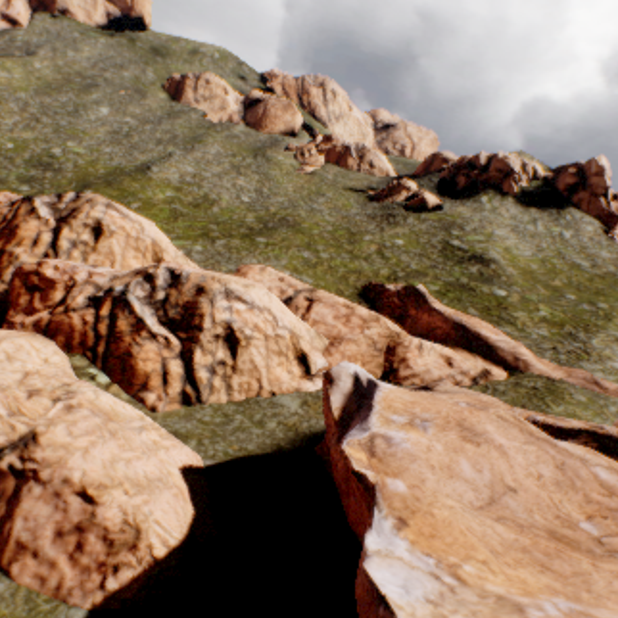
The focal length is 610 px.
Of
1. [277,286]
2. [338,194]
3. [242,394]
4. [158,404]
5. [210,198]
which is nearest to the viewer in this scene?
[158,404]

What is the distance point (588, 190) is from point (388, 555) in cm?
7327

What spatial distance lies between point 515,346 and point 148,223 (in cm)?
2886

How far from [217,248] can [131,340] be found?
2570 centimetres

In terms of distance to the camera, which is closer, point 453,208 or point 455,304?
point 455,304

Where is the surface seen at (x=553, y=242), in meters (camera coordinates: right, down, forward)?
(26.96, -7.12, 68.55)

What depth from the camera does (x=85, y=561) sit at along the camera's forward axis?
2003cm

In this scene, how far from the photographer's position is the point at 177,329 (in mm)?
34083

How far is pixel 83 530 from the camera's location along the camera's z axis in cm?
2068

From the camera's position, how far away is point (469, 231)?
6854 cm

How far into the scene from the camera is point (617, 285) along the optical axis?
58850mm

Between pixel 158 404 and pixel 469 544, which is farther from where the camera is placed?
pixel 158 404

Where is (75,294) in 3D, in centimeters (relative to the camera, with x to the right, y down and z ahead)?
(-1349, -75, 3553)

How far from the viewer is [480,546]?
1401 centimetres

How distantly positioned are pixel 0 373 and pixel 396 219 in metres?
51.5

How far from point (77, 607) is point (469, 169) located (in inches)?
2840

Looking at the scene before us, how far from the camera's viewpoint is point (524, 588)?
12565 millimetres

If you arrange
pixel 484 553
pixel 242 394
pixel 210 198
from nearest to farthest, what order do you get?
pixel 484 553 < pixel 242 394 < pixel 210 198

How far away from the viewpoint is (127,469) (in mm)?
23300

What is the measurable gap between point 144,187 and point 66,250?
29.4 m

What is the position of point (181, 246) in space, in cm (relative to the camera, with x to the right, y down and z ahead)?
(-1178, -562, 5706)

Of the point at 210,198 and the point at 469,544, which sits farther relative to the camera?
the point at 210,198

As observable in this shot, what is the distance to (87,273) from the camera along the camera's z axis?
37.2m
